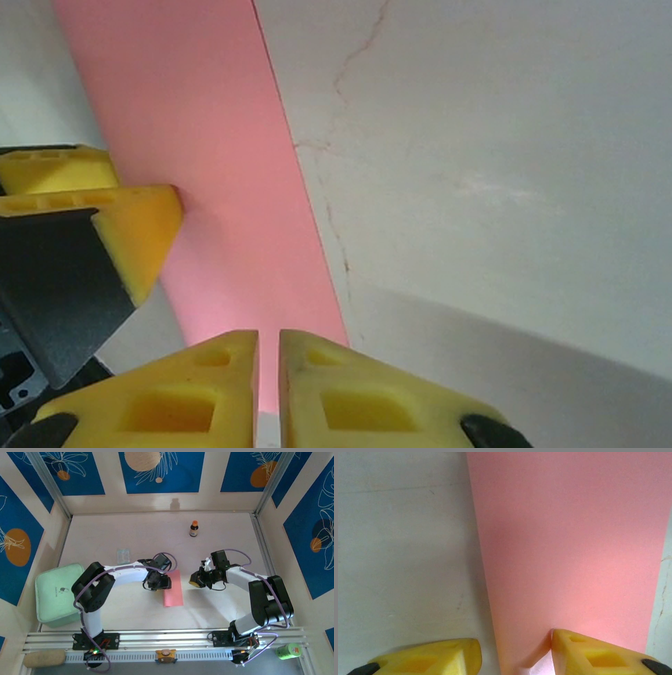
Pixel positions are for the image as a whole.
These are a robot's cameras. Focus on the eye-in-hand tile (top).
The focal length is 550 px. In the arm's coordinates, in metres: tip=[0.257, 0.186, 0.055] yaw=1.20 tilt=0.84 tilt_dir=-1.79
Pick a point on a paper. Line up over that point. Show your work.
Paper: pixel (197, 105)
Going straight down, the gripper lands at: (422, 238)
Error right in the picture ≈ -0.083 m
Error up in the picture ≈ 0.000 m
Picture right, in the arm's axes = (cos(yaw), sin(yaw)) = (cos(1.20), sin(1.20)) = (0.362, 0.932)
Picture up, in the arm's axes = (-sin(yaw), cos(yaw)) = (-0.932, 0.362)
Move = error right · picture right + error up · picture up = -0.083 · (0.362, 0.932) + 0.000 · (-0.932, 0.362) = (-0.030, -0.077) m
Goal = tip + move = (0.257, 0.186) + (-0.030, -0.077) = (0.227, 0.109) m
Length of the move = √((-0.030)² + (-0.077)²) = 0.083 m
Lined up to begin with (within 0.02 m)? 0.083 ≥ 0.02, so no
